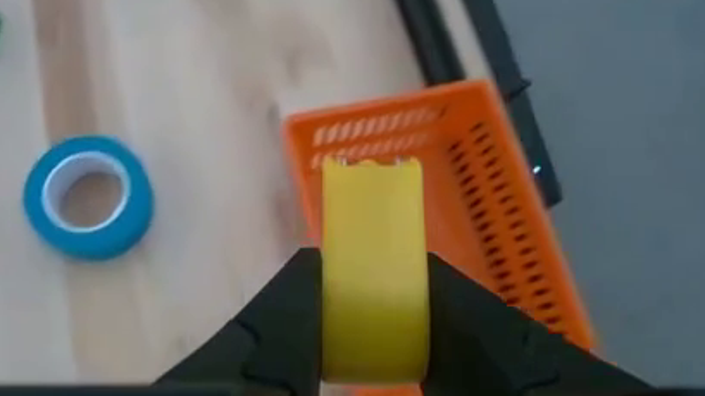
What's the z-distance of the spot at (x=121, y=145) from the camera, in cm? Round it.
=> About 28 centimeters.
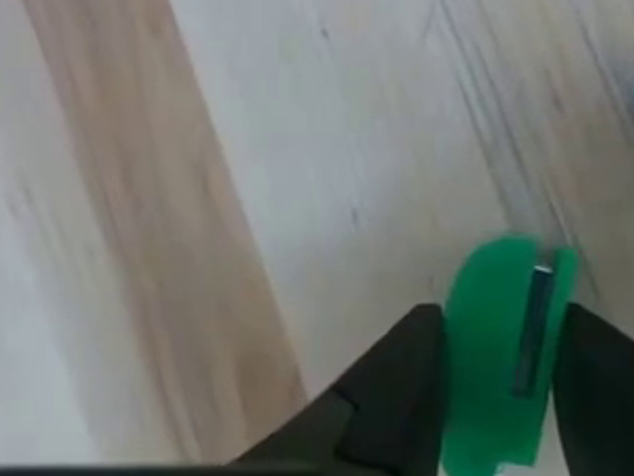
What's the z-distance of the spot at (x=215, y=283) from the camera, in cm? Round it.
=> About 13 centimeters.
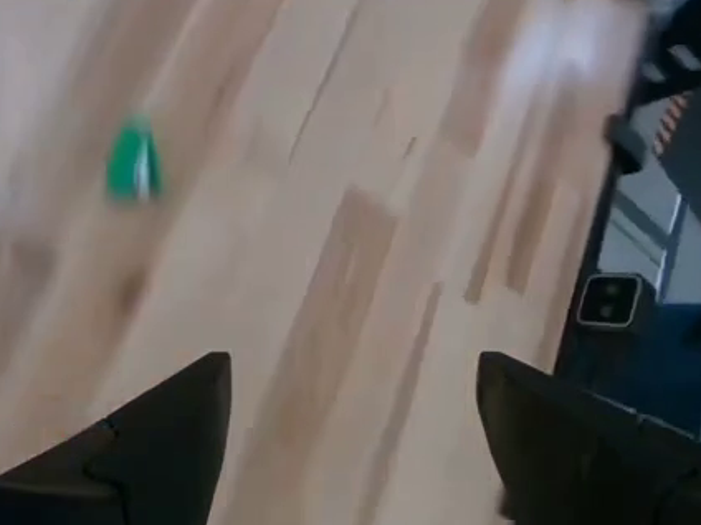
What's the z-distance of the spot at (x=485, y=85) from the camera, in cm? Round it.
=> About 42 centimeters.
